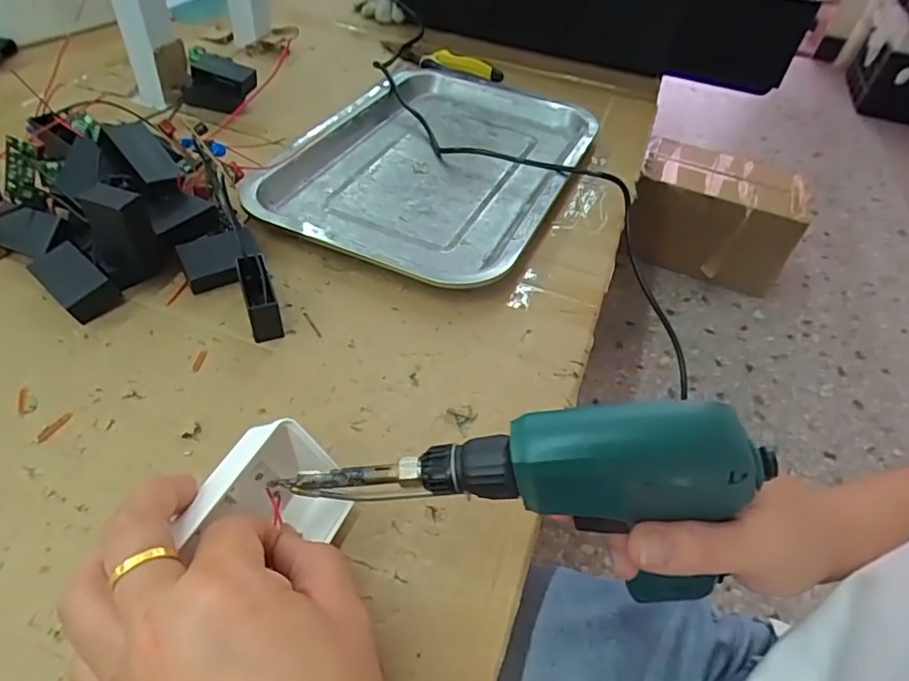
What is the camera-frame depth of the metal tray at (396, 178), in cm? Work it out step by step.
Edges: (247, 176), (506, 274)
Real size parallel to the image plane: about 23.2 cm
Size in pixels = sqrt((506 - 247)^2 + (274 - 176)^2) = 277 px
Focal length: about 560 px
Distance = focal length * real size / size in pixels = 560 * 23.2 / 277 = 46.9 cm
